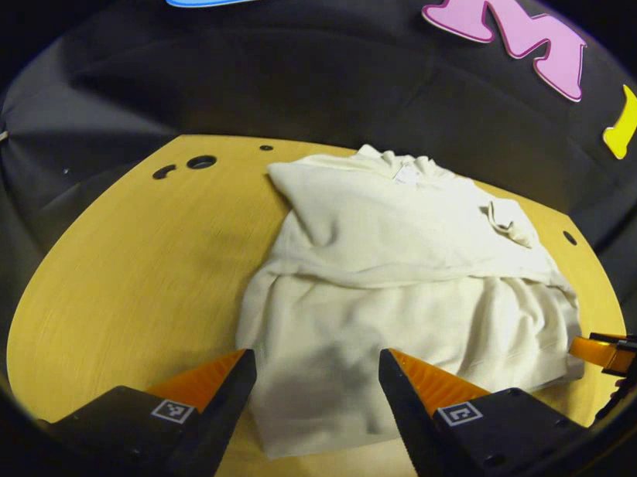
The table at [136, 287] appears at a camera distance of 7.9 inches.
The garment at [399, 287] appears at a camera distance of 9.0 inches.
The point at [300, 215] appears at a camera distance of 10.8 inches.
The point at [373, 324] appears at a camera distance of 7.8 inches.
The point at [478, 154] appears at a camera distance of 15.6 inches.
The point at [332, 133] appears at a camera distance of 17.2 inches.
